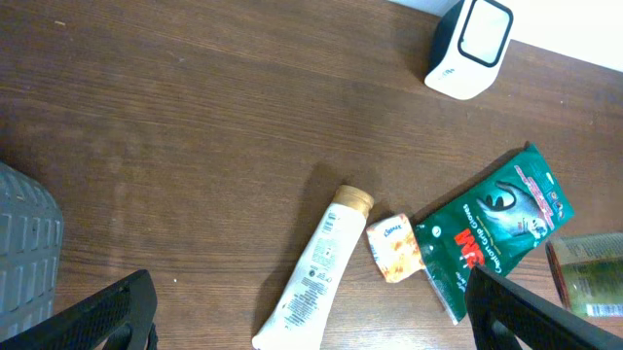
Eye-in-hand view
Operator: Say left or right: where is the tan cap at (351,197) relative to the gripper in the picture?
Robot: right
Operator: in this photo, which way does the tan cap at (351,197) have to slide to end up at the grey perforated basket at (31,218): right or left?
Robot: left
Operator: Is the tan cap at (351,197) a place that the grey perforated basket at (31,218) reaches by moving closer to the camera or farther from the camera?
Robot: farther
